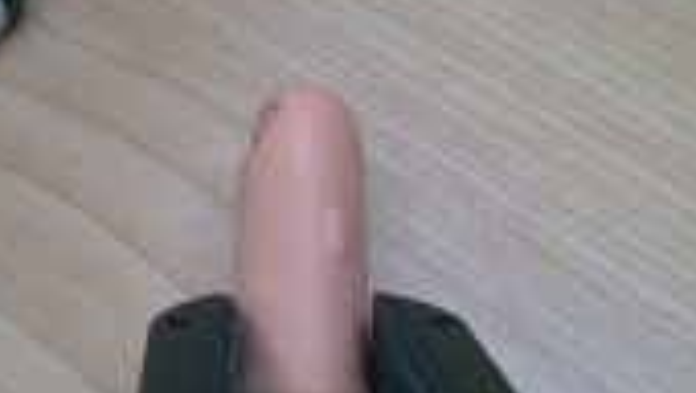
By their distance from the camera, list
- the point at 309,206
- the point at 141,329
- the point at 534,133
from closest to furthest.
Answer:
the point at 309,206 → the point at 141,329 → the point at 534,133

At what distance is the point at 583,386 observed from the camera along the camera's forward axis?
0.121 m

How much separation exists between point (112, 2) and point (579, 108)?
7.8 centimetres

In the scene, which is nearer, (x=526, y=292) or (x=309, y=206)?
(x=309, y=206)

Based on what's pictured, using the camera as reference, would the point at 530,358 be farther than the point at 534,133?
No

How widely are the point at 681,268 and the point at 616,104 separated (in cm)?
2.9

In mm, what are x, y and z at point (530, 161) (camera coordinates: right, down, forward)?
(27, -5, 140)

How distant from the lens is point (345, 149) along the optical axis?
11.0cm

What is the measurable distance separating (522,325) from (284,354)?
0.152ft

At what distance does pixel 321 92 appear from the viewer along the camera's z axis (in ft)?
0.376

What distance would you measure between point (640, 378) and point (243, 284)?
5.8cm

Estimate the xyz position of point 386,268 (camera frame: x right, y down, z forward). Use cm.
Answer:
(0.5, 1.0, 12.8)

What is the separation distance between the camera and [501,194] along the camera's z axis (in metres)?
0.137

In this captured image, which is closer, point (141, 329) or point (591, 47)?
point (141, 329)

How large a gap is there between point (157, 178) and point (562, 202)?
60 millimetres

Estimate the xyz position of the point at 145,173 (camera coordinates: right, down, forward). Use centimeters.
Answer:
(-3.1, -0.3, 13.4)

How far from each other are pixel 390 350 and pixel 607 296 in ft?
0.174

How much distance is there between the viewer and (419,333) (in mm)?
88

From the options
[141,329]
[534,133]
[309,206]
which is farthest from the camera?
[534,133]

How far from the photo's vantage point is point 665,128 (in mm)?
145

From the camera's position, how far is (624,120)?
0.146 meters

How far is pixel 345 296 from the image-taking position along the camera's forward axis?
9.6 centimetres

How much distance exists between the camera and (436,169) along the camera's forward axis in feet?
0.454
